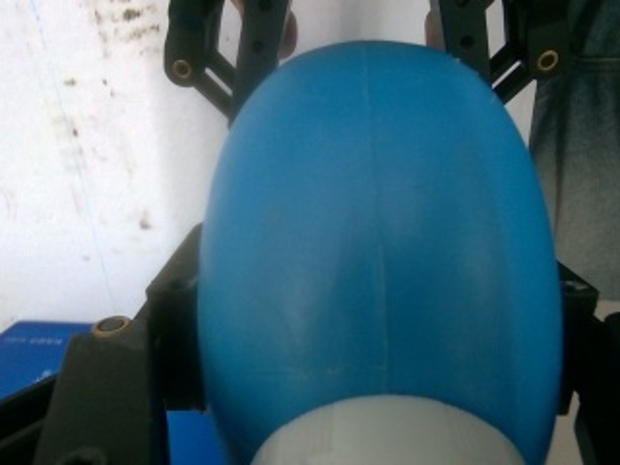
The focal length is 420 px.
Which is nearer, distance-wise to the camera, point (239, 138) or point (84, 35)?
point (239, 138)

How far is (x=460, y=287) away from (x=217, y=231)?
0.041 m

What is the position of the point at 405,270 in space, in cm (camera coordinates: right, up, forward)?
(1.5, -0.6, 6.5)

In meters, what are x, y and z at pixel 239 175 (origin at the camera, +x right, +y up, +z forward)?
(-0.012, 0.010, 0.074)

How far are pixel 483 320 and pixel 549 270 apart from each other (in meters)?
0.016

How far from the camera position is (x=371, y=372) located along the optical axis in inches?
2.53

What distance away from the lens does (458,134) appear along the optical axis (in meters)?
0.070

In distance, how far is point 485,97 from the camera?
0.076 m

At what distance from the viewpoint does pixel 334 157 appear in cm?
6.9

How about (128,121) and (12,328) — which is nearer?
(128,121)

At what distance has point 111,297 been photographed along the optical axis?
326 millimetres

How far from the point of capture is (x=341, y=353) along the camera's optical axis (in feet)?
0.213

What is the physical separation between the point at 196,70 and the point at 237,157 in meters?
0.053

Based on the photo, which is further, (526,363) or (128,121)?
(128,121)

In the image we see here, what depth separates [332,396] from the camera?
2.53 inches

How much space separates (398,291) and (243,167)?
3.4 cm

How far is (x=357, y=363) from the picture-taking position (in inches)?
2.54

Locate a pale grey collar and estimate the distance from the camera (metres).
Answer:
(384,436), 0.056 metres
